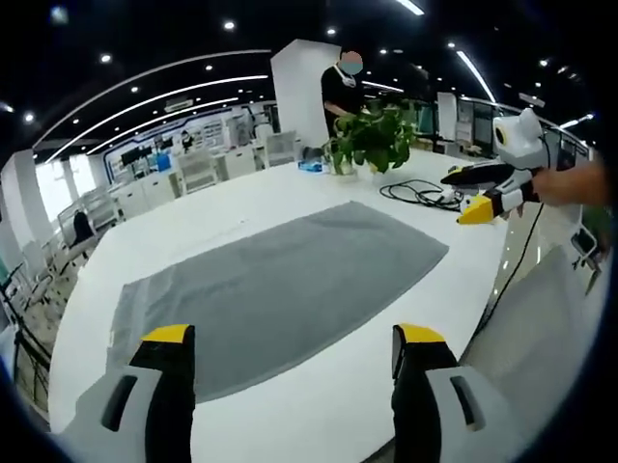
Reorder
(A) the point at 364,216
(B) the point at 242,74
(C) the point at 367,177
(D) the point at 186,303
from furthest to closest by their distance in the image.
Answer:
(B) the point at 242,74 > (C) the point at 367,177 > (A) the point at 364,216 > (D) the point at 186,303

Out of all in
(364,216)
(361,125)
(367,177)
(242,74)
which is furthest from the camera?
(242,74)

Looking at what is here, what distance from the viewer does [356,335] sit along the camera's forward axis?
0.252 meters

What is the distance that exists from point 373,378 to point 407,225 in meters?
0.392

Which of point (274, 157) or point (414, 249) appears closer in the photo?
point (414, 249)

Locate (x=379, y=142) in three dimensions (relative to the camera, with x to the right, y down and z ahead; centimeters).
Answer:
(26.9, -33.9, 64.6)

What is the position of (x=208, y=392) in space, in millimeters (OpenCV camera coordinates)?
(-123, 199, 185)

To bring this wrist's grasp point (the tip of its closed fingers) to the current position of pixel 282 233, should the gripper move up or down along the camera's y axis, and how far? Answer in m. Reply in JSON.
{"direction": "up", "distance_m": 0.057}

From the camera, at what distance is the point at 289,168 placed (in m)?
1.134

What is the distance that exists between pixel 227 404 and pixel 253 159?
10.125 feet

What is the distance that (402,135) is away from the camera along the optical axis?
24.90 inches

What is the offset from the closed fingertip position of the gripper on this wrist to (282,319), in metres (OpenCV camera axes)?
(-0.030, 0.073, 0.163)

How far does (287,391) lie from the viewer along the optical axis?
19.2cm

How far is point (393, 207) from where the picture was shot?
22.32 inches

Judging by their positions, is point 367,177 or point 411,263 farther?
point 367,177

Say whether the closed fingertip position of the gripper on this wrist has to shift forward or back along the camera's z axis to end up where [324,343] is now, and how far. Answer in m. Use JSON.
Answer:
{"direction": "forward", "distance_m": 0.122}

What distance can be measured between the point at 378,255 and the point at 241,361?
0.312m

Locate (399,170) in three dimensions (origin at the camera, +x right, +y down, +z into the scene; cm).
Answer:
(47.8, -33.4, 91.3)

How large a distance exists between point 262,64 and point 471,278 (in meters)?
5.715

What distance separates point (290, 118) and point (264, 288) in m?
3.628

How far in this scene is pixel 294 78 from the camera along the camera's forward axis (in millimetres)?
2750

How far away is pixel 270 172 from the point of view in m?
1.113

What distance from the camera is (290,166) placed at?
3.833ft

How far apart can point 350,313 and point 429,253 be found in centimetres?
22.9

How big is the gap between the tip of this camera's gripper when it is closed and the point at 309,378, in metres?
0.146

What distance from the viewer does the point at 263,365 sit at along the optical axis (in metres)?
0.225
